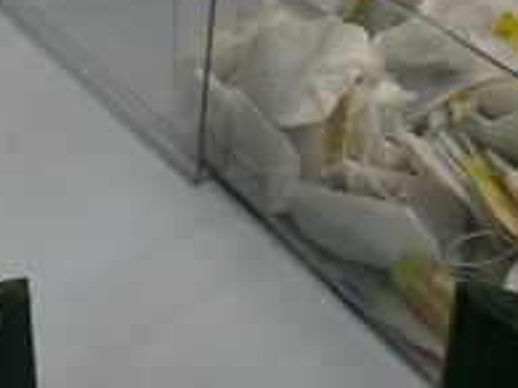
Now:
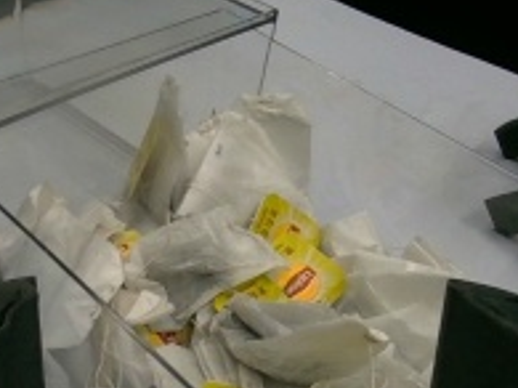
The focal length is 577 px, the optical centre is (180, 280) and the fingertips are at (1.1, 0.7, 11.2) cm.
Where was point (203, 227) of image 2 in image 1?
[448, 21]
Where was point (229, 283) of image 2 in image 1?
[469, 82]
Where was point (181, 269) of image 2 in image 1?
[423, 63]
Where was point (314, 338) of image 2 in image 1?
out of view
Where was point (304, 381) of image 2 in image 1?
out of view
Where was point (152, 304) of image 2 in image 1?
[393, 91]
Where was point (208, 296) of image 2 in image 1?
[444, 96]
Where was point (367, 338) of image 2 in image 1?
out of view
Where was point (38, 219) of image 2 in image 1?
[267, 20]
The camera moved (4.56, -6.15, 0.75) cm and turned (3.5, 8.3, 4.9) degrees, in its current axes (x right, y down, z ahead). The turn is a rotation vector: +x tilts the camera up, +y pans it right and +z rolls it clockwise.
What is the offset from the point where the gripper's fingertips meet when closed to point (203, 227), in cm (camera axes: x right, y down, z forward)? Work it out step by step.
Same point in image 1: (448, 21)
Lens distortion: small
Without the rotation = (448, 21) rotated by (-3.5, -8.3, -4.9) degrees = (328, 57)
Parallax in y = 57 - 227 = -170 px
Pixels from centre = 57 - 280 = -223 px
Depth = (focal length * move down - pixels from centre * move ahead) / parallax = (577 * (-6.15) - (-223) * 0.75) / (-170) = (-3548.55 - (-167.25)) / (-170) = -3381.3 / (-170) = 19.9 cm
Right of the camera = (x - centre x) * depth / focal length = (203 - 180) * 19.9 / 577 = 0.8 cm
Down from the camera = (y - centre y) * depth / focal length = (227 - 280) * 19.9 / 577 = -1.8 cm
From the fingertips = (right, down, depth) - fingertips = (0.8, -1.8, 19.9) - (1.1, 0.7, 11.2) = (-0.3, -2.5, 8.7) cm
If I closed now, would that point be between the fingertips? no
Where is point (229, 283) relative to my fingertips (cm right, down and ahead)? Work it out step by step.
Same point in image 1: (469, 82)
Lens distortion: small
Without the rotation = (469, 82) rotated by (-3.5, -8.3, -4.9) degrees = (352, 112)
Parallax in y = 112 - 283 = -171 px
Pixels from centre = 112 - 280 = -168 px
Depth = (focal length * move down - pixels from centre * move ahead) / parallax = (577 * (-6.15) - (-168) * 0.75) / (-171) = (-3548.55 - (-126)) / (-171) = -3422.55 / (-171) = 20.0 cm
Right of the camera = (x - centre x) * depth / focal length = (229 - 180) * 20.0 / 577 = 1.7 cm
Down from the camera = (y - centre y) * depth / focal length = (283 - 280) * 20.0 / 577 = 0.1 cm
From the fingertips = (right, down, depth) - fingertips = (1.7, 0.1, 20.0) - (1.1, 0.7, 11.2) = (0.6, -0.6, 8.8) cm
If I closed now, would that point be between the fingertips? no
